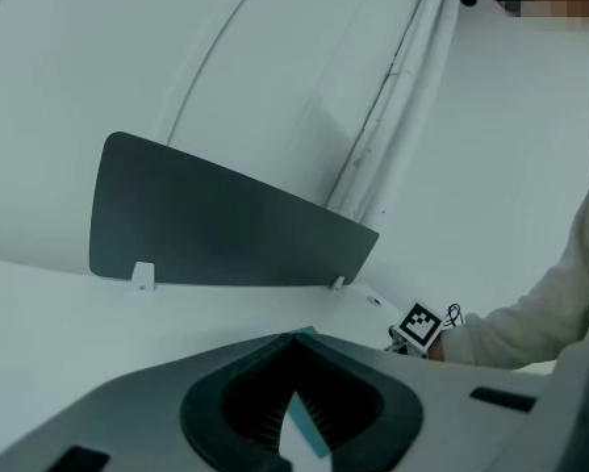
Distance of the point at column 430, row 145 from the lens?
Approximately 77.9 cm
Quick one: depth of the point at column 354, row 147?
Approximately 64.6 cm
How far does the point at column 371, row 62 lie from the point of view of this shot?
Approximately 52.1 cm
